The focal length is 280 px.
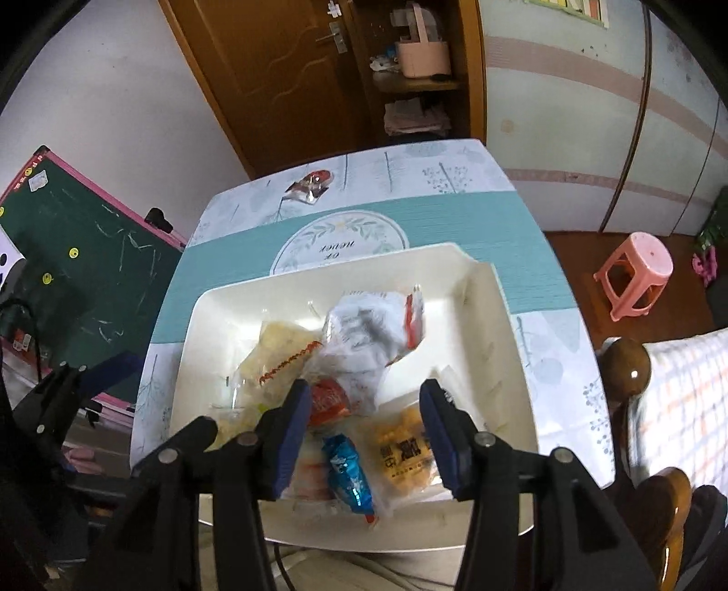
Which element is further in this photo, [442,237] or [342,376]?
[442,237]

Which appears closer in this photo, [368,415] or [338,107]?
[368,415]

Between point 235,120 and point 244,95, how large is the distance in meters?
0.181

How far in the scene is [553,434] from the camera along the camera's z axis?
0.686ft

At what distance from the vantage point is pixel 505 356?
201 millimetres

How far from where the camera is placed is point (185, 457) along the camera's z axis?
0.215 feet

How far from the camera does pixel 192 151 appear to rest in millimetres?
1037

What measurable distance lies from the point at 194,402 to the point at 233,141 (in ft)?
5.528

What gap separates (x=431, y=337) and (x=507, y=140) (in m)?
0.906

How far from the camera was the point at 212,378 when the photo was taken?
285 mm

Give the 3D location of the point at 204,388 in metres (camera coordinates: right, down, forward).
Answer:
(-0.180, 0.085, 0.269)

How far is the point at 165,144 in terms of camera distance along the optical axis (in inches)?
33.52

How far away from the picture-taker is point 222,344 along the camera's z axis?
313 millimetres

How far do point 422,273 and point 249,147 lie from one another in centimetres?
167.9

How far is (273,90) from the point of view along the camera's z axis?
108.0 cm

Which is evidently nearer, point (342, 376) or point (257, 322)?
point (342, 376)

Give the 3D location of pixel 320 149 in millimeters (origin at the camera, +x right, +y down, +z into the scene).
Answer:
(-265, -976, 1448)

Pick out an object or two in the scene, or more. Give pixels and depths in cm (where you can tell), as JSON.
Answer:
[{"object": "tray", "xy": [219, 314], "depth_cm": 30.9}, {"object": "chalkboard", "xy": [91, 255]}, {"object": "stool", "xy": [635, 273]}, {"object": "table", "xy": [219, 268], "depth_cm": 43.9}]
